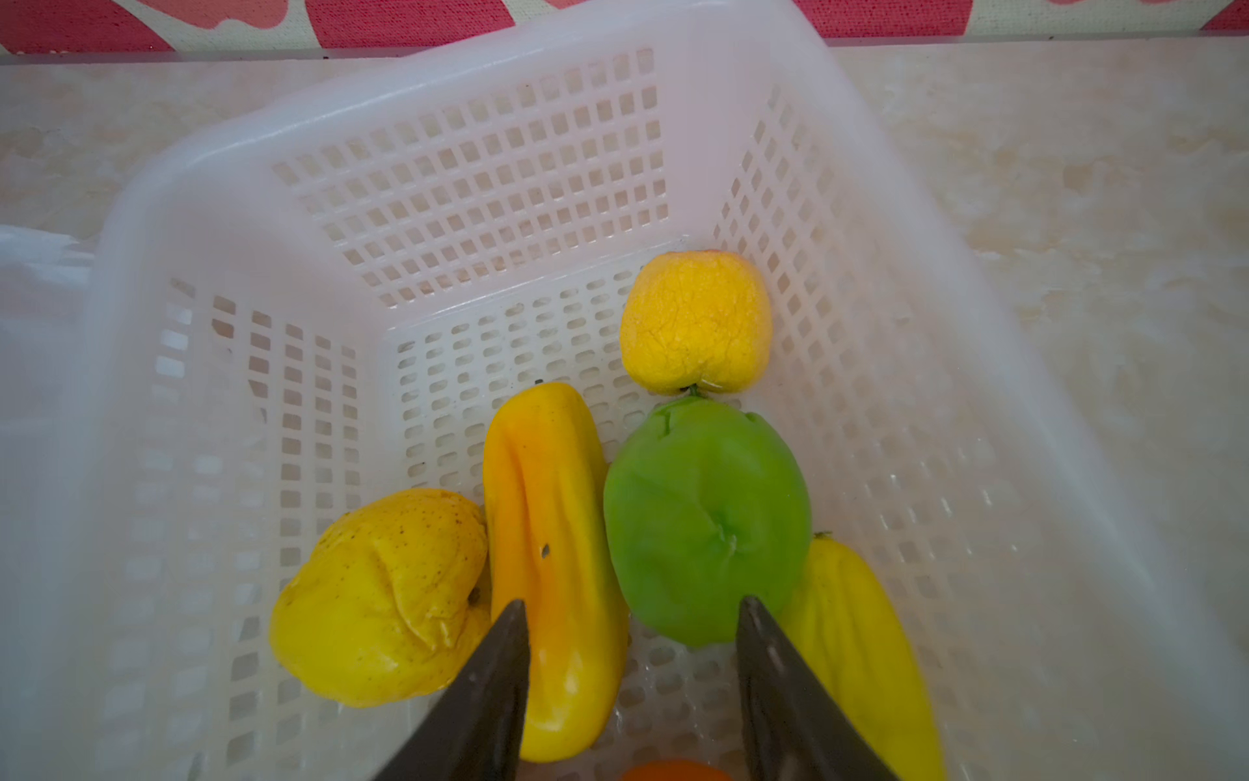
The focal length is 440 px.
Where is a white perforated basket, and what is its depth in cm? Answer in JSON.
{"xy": [375, 256], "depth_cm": 21.8}
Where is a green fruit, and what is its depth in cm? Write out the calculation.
Position in the image: (704, 492)
Endpoints: (607, 534), (809, 504)
Span in the image = sqrt((809 - 607)^2 + (534 - 504)^2) = 204 px
Real span: about 6.5 cm
Distance from the camera = focal length * real span / span in the image = 440 * 6.5 / 204 = 14.0 cm
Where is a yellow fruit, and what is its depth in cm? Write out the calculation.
Position in the image: (696, 327)
Endpoints: (621, 324), (771, 320)
Span in the image = sqrt((771 - 621)^2 + (324 - 320)^2) = 150 px
Real span: about 6.1 cm
Distance from the camera = focal length * real span / span in the image = 440 * 6.1 / 150 = 17.9 cm
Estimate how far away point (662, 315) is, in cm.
17.4
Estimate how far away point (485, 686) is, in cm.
6.8
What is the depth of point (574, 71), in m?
0.188
